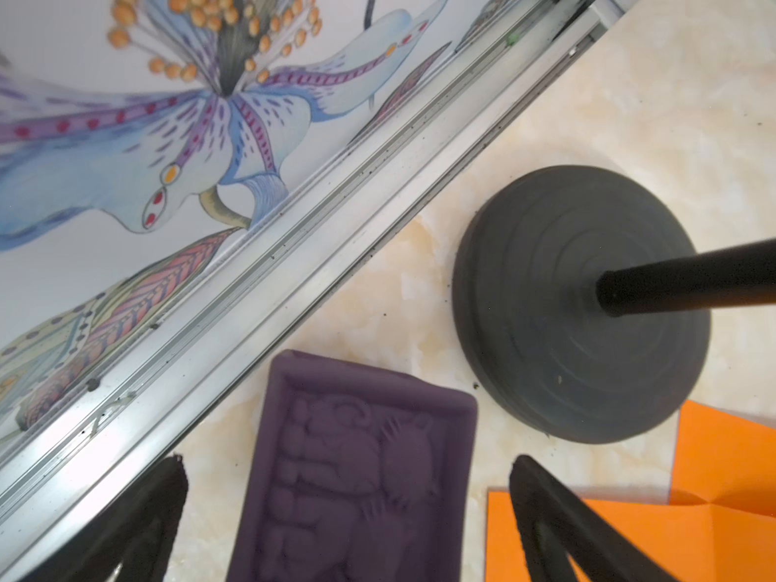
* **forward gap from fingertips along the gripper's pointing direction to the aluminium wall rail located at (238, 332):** 9 cm
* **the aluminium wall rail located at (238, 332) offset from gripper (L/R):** Left: 6 cm
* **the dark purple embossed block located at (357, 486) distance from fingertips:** 2 cm
